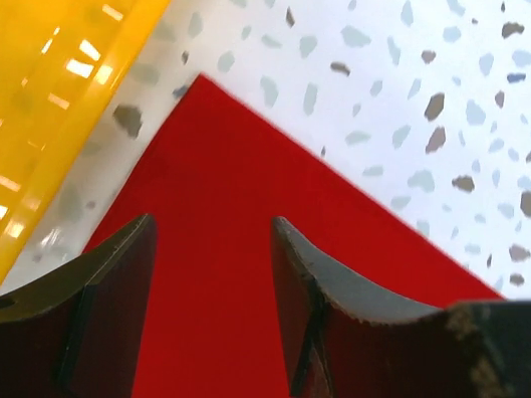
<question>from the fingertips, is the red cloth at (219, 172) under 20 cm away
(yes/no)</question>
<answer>Yes</answer>
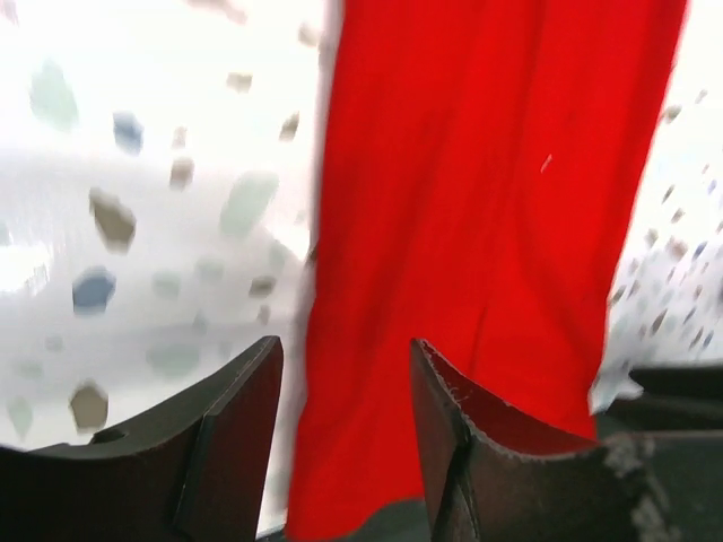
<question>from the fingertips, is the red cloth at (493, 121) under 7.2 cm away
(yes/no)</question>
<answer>No</answer>
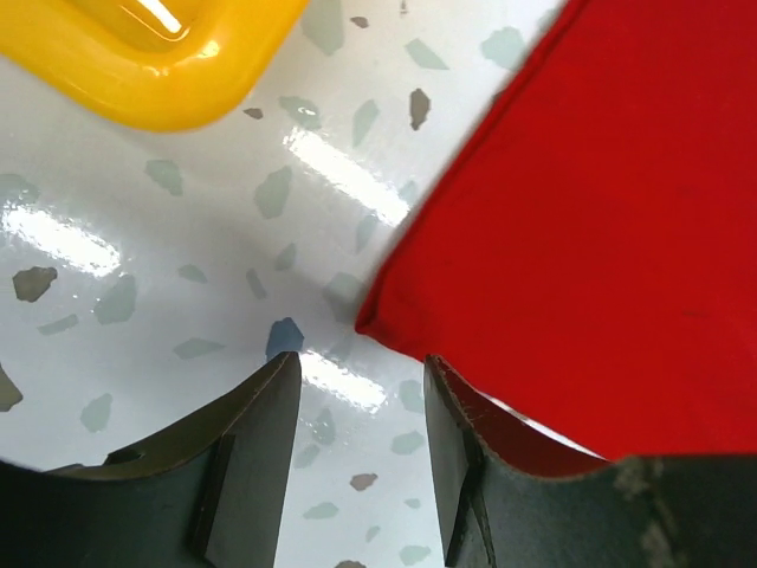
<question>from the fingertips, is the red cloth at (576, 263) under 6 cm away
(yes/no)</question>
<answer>No</answer>
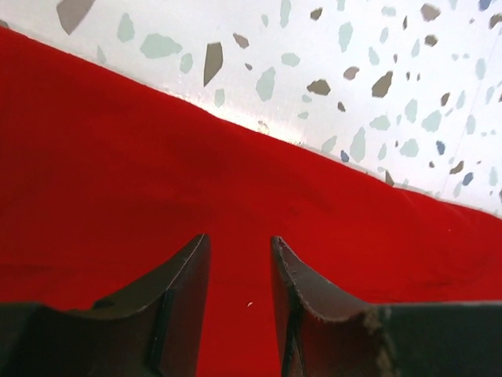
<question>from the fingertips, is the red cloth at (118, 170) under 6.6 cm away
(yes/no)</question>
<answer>No</answer>
